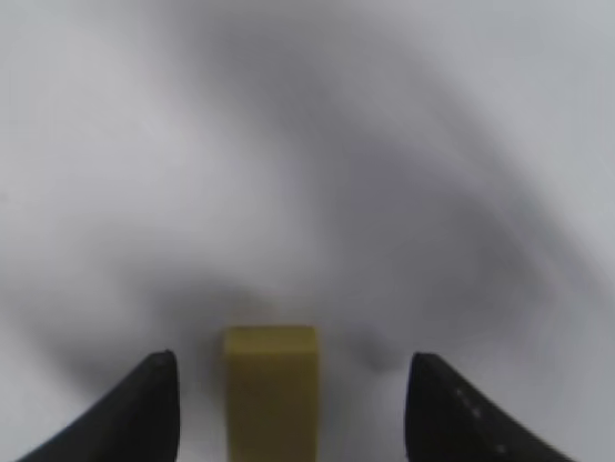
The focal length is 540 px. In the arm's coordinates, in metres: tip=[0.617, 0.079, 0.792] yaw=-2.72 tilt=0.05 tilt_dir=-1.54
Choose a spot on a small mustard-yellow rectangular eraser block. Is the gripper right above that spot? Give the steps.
Small mustard-yellow rectangular eraser block: pixel (271, 414)
Going straight down, the gripper lands at: (289, 385)
Offset right in the image ≈ -0.004 m
Offset up in the image ≈ -0.007 m
Image right, in the arm's axes = (cos(yaw), sin(yaw)) = (cos(-2.72), sin(-2.72)) = (-0.912, -0.409)
Image up, in the arm's axes = (-sin(yaw), cos(yaw)) = (0.409, -0.912)
Move = offset right × image right + offset up × image up = -0.004 × (-0.912, -0.409) + (-0.007) × (0.409, -0.912) = (0.001, 0.008) m
Target = tip + move = (0.617, 0.079) + (0.001, 0.008) = (0.618, 0.087) m
Length of the move = √(0.001² + 0.008²) = 0.008 m
Lined up (within 0.02 m)? 0.008 < 0.02, so yes
